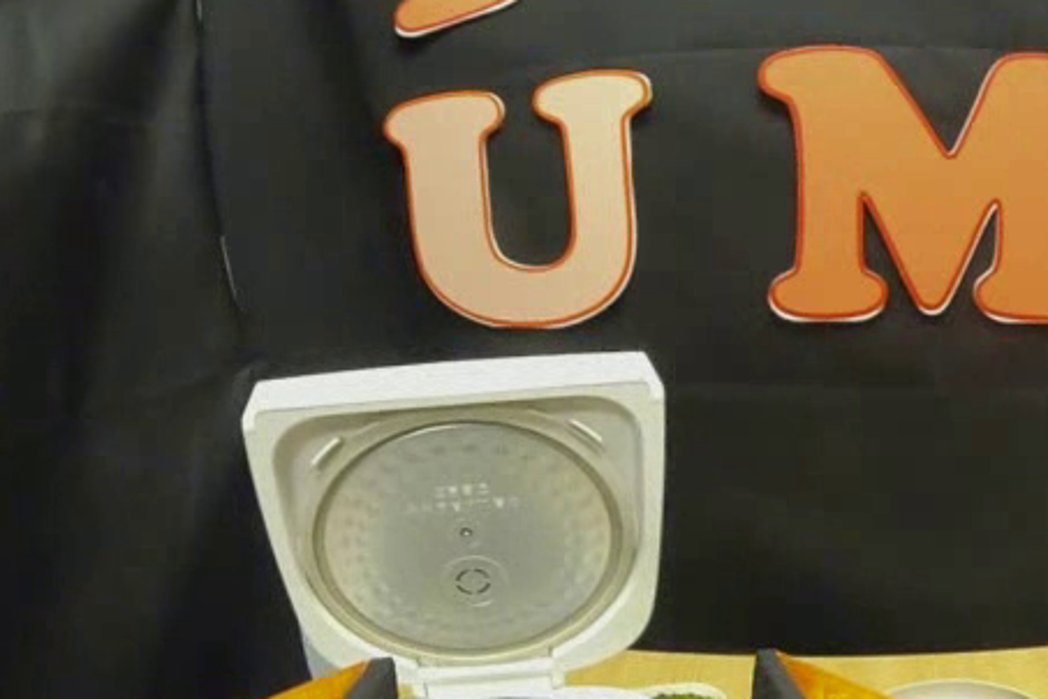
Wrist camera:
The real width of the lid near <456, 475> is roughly 0.239 m.
